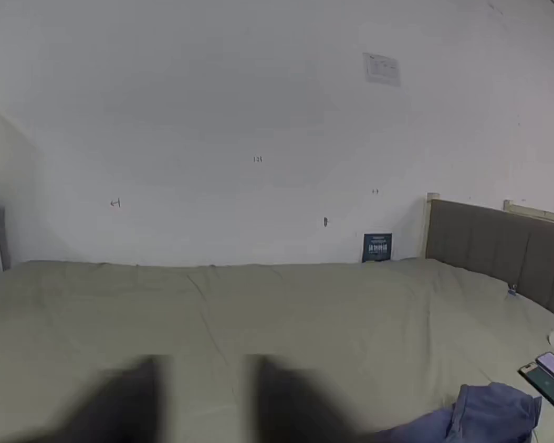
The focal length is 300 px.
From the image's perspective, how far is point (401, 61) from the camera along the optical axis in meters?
1.451

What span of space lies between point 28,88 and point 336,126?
153.6 cm

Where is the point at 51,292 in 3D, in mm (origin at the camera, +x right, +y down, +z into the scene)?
(-725, 238, 762)

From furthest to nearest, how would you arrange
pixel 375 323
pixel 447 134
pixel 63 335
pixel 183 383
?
pixel 447 134 > pixel 375 323 > pixel 63 335 > pixel 183 383

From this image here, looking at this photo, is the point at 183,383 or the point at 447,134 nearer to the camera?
the point at 183,383

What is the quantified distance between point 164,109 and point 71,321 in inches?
38.22

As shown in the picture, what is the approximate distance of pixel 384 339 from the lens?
70.0 centimetres

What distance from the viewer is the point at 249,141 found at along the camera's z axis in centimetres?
131.5

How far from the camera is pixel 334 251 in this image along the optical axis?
1491mm

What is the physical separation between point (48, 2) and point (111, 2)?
37.6cm

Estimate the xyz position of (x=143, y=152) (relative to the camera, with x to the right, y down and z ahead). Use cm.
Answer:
(-58.2, -31.4, 120.5)

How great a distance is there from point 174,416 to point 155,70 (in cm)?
132.7

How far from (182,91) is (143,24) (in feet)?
1.349

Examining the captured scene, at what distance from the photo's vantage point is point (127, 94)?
114.8 centimetres

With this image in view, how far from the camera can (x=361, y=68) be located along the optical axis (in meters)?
1.402

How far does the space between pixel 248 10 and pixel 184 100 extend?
573 mm

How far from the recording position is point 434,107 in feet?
5.014

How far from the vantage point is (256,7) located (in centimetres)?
123.2

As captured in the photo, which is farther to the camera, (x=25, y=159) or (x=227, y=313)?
(x=25, y=159)

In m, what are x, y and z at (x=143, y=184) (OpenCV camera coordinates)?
(-0.586, -0.170, 1.225)

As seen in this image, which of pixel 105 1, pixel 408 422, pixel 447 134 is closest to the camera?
pixel 408 422

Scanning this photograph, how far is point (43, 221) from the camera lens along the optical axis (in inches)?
44.23
